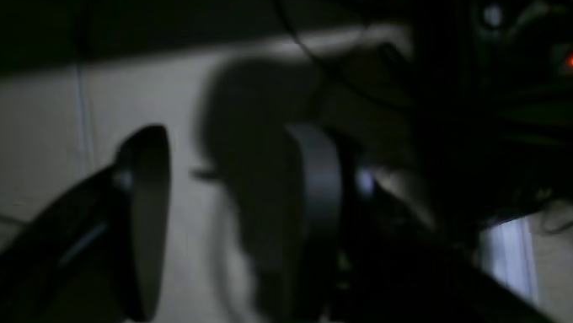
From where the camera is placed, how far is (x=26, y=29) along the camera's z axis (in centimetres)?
53.1

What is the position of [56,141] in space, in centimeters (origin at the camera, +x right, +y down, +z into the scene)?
(-28.9, -2.6, 55.0)

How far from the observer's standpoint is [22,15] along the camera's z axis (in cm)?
52.6

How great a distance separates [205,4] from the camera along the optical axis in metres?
0.567

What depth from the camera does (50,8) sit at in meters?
0.530

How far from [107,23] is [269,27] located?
0.689ft

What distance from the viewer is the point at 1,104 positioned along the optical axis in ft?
1.802

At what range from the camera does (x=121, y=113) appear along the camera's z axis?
1.909ft

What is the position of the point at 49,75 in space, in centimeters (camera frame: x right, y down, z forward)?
(-29.3, -10.6, 54.3)

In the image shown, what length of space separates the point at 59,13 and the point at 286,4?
27.3cm

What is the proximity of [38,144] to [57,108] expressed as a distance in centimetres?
5.4

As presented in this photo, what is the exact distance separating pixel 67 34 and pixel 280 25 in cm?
25.7

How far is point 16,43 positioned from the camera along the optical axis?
535 mm

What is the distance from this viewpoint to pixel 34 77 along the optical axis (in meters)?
0.544

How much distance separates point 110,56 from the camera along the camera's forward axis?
580 mm

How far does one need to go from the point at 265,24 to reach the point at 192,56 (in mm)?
98

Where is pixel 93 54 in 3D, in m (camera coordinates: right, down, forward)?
(-0.252, -0.140, 0.583)
